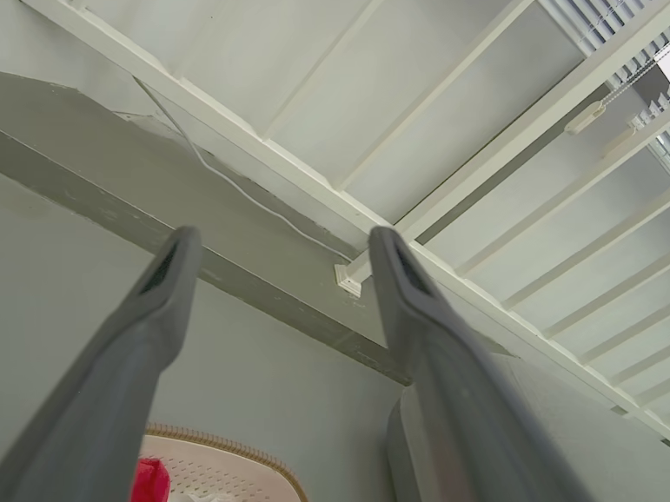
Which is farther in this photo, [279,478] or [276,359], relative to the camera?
[276,359]

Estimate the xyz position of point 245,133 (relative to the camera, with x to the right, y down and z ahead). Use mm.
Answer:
(-163, -216, 747)

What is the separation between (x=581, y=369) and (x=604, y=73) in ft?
2.816

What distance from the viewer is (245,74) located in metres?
0.912

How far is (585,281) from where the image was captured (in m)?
1.170

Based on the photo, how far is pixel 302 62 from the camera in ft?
2.996

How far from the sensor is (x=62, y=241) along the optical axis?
0.610 meters

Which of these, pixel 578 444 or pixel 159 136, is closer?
pixel 578 444

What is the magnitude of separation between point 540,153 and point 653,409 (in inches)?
39.43

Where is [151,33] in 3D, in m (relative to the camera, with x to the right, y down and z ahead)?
(-0.364, -0.438, 0.769)

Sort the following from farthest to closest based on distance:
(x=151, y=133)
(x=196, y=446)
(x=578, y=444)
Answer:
(x=151, y=133) > (x=578, y=444) > (x=196, y=446)

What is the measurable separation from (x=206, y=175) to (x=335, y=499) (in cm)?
65.7

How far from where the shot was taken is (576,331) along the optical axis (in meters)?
1.253

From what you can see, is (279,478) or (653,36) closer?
(279,478)

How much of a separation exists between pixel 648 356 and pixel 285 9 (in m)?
1.374

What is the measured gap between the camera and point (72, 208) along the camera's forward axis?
654 mm

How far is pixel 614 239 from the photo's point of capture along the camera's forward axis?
1033mm

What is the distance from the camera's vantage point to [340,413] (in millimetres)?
840

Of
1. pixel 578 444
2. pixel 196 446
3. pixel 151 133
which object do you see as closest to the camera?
pixel 196 446

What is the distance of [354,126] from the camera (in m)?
1.023

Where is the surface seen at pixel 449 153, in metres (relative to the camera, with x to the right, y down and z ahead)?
(0.281, -0.245, 1.089)

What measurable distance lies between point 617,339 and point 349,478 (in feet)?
3.030

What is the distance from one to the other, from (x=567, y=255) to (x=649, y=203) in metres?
0.205
